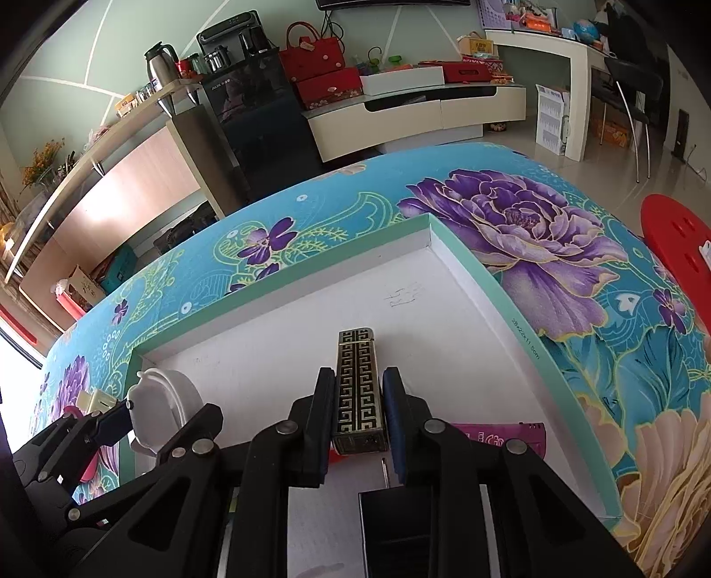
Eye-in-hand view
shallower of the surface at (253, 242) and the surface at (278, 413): the surface at (278, 413)
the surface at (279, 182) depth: 110.0 centimetres
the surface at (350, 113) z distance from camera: 96.9 centimetres
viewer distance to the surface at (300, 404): 9.3 centimetres
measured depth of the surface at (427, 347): 15.9 centimetres
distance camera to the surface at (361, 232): 23.7 centimetres
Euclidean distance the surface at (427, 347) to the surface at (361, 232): 12.5 centimetres
